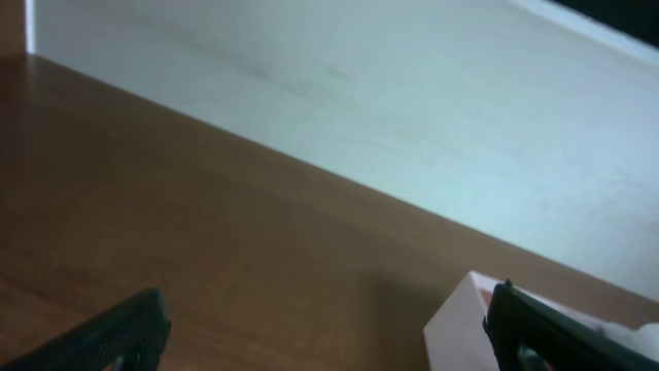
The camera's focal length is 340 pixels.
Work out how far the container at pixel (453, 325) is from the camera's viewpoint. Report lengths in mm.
about 322 mm
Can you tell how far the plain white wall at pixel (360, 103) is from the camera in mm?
about 575 mm
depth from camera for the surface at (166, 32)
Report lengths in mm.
about 558 mm
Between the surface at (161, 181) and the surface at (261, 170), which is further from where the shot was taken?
the surface at (261, 170)
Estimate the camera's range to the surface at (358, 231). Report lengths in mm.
about 492 mm
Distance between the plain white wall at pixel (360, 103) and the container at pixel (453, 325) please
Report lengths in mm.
about 381 mm
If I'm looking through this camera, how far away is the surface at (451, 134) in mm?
about 582 mm
